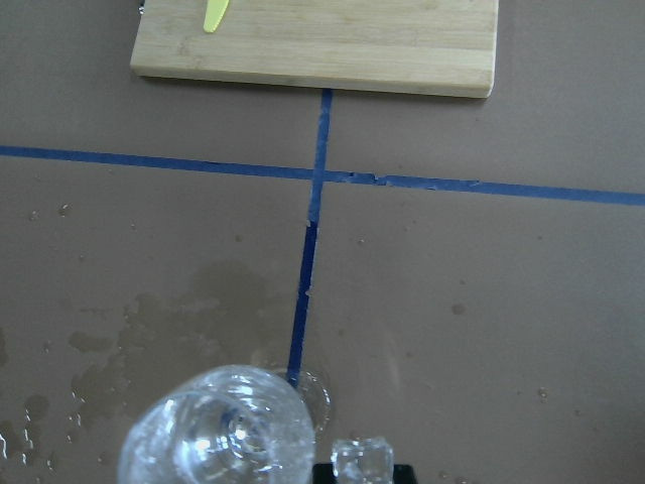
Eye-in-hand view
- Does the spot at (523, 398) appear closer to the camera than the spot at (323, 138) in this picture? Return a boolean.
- true
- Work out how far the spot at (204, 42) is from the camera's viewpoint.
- 433 mm
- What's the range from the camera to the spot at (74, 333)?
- 403 mm
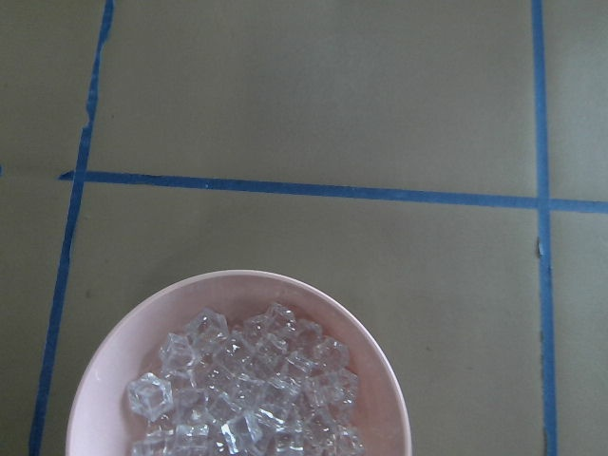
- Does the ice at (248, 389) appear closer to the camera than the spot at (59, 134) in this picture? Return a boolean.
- true
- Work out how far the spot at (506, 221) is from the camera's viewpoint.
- 375 mm
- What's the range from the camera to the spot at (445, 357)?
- 356 mm
